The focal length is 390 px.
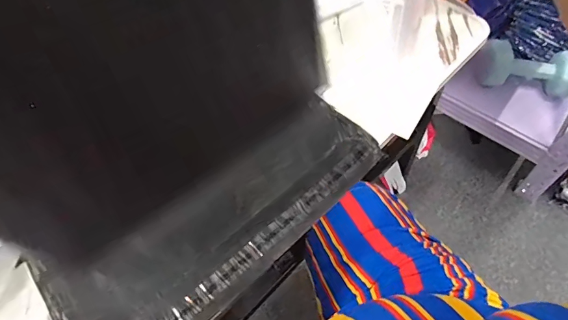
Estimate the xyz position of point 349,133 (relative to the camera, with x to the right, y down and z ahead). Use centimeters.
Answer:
(7.6, -3.0, 44.3)

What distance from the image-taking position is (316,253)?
52.7cm

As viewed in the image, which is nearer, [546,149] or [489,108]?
[546,149]

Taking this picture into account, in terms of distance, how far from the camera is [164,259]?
397 mm

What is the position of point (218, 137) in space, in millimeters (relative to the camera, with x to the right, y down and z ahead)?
(-65, -24, 414)

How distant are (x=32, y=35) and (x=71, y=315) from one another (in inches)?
9.43

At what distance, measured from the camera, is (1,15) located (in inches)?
12.68

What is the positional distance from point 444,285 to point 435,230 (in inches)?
20.34

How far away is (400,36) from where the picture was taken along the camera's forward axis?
47.0cm

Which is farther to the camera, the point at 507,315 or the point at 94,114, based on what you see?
the point at 94,114

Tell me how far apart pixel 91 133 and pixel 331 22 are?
340mm

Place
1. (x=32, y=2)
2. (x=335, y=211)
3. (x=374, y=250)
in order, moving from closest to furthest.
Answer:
(x=32, y=2) < (x=374, y=250) < (x=335, y=211)

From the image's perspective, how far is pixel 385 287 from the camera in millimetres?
434

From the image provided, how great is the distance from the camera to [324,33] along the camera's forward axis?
0.560 meters

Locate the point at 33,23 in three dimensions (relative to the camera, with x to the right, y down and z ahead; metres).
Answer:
(-0.199, -0.110, 0.336)

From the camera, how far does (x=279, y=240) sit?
394mm

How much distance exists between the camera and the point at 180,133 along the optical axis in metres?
0.410

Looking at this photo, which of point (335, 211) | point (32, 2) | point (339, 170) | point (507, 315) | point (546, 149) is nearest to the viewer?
point (507, 315)

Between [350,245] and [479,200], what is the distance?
0.593 m

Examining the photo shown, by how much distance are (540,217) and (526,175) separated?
4.12 inches

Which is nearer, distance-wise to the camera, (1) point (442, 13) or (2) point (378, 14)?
(2) point (378, 14)

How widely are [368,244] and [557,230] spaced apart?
0.671 m

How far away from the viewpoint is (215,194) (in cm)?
41.7
